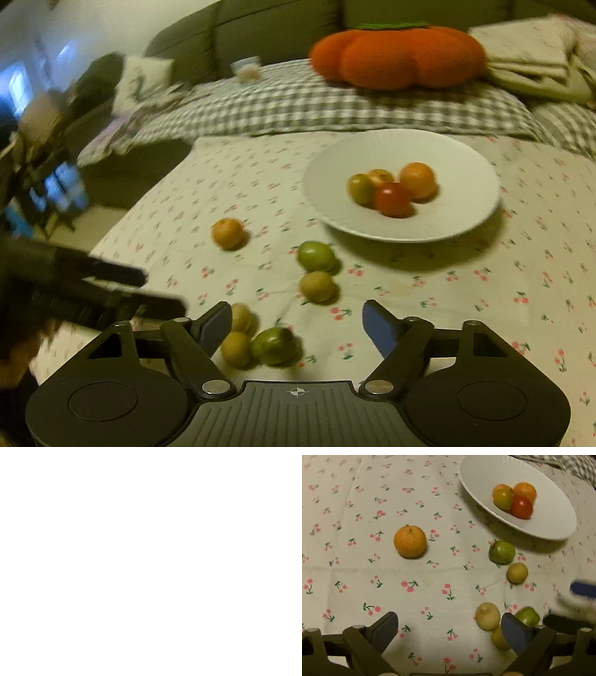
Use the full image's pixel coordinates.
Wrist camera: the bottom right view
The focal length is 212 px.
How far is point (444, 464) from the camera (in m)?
0.355
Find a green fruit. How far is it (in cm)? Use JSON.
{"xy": [502, 552], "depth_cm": 24.9}
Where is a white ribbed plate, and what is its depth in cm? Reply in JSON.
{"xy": [552, 522], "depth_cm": 31.3}
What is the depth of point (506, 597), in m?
0.239
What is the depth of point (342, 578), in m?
0.203
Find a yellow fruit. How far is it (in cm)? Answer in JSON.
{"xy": [516, 573], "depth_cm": 24.0}
